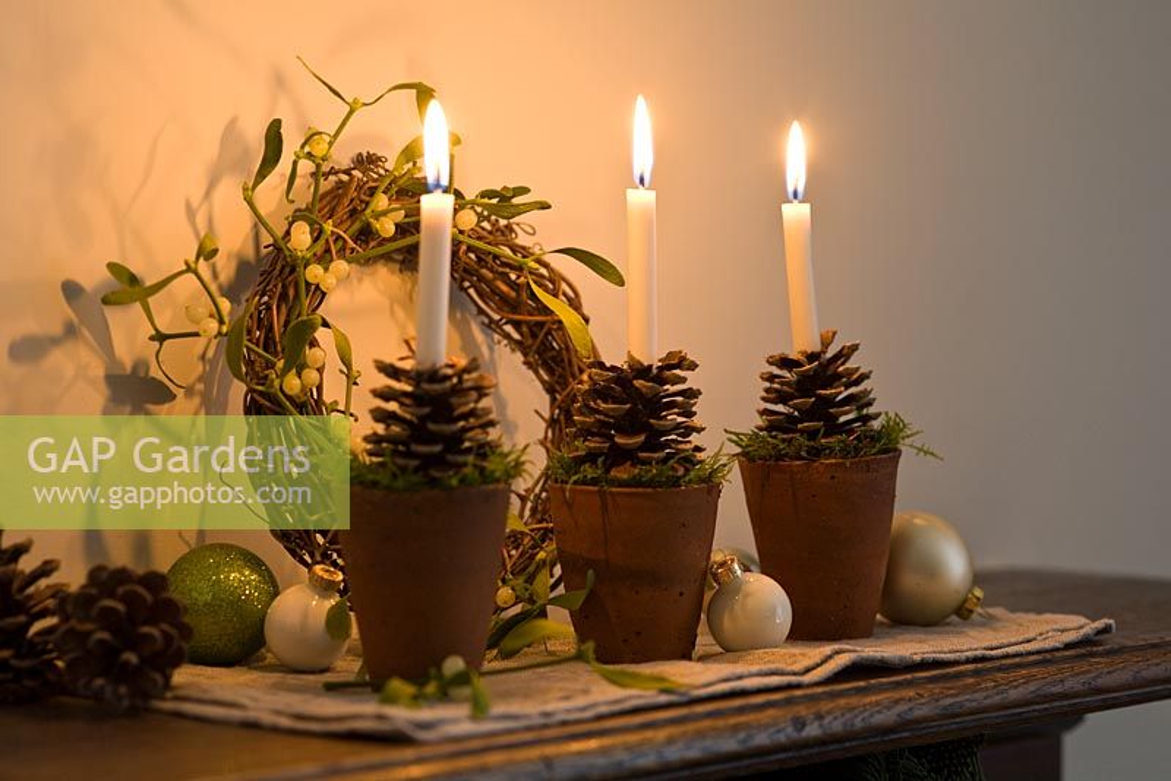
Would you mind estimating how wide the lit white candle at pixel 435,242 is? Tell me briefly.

My estimate is 0.5 inches.

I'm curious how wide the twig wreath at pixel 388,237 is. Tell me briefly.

Just about 9.0 inches.

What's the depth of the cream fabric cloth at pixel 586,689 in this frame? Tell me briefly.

The cream fabric cloth at pixel 586,689 sits about 37.7 inches away.

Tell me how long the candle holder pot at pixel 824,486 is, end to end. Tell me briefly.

6.1 inches or so.

